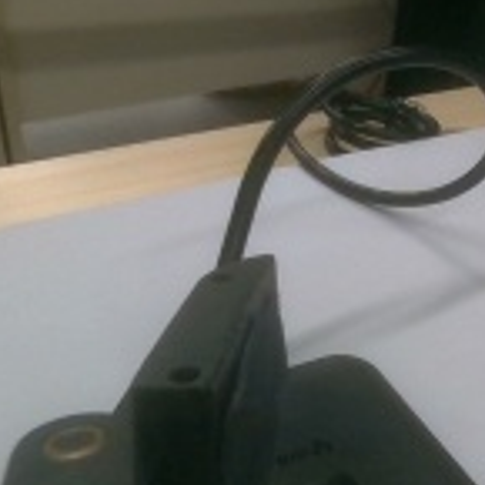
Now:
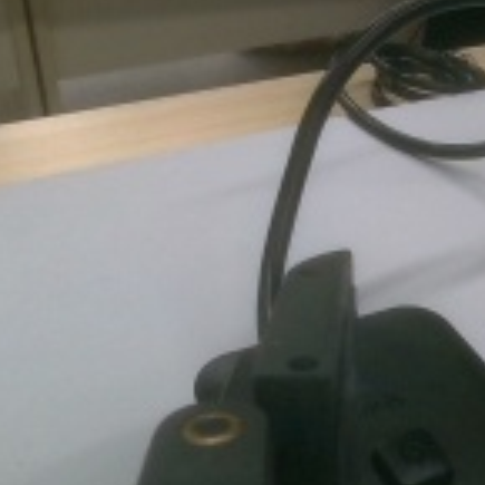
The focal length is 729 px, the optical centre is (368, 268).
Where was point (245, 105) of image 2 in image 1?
[201, 154]
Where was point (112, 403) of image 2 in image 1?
hidden
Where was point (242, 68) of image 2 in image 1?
[211, 113]
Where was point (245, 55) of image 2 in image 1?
[213, 98]
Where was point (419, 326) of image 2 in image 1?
[350, 374]
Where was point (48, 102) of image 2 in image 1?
[11, 147]
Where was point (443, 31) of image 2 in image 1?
[407, 78]
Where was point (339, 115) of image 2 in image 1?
[291, 163]
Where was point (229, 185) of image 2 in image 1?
[181, 234]
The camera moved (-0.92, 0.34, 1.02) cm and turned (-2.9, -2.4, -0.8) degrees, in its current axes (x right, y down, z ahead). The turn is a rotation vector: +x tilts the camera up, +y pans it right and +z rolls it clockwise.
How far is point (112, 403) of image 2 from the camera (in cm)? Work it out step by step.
Match in image 1: hidden, so can't triangulate
Depth ≈ 21.2 cm
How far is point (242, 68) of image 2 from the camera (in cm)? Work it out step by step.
Match in image 1: (211, 113)
Lens distortion: small
With the camera's turn undone = (211, 113) rotated by (2.9, 2.4, 0.8) degrees = (243, 73)
Parallax in y = 73 − 68 = 5 px, too small to triangulate
Depth ≈ 161.2 cm
